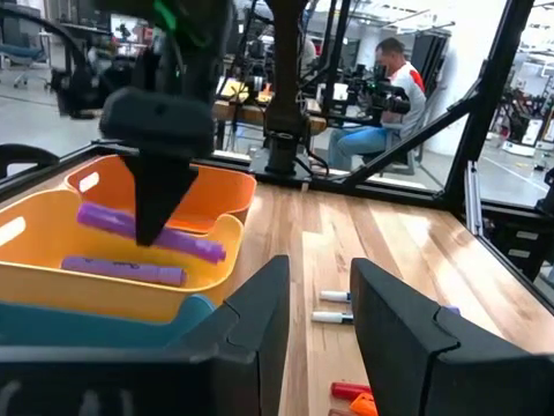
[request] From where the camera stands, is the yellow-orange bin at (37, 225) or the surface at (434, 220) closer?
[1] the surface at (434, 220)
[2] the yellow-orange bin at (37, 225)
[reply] [2] the yellow-orange bin at (37, 225)
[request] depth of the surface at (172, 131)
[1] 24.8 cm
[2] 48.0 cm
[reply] [1] 24.8 cm
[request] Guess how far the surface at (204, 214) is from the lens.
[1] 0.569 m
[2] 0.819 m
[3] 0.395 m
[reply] [1] 0.569 m
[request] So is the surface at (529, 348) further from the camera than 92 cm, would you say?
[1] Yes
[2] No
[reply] [2] No
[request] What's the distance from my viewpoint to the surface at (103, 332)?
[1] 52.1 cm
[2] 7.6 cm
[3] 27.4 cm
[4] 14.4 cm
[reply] [3] 27.4 cm
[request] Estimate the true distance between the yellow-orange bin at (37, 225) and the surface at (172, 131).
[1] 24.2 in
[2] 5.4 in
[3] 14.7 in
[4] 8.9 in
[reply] [4] 8.9 in
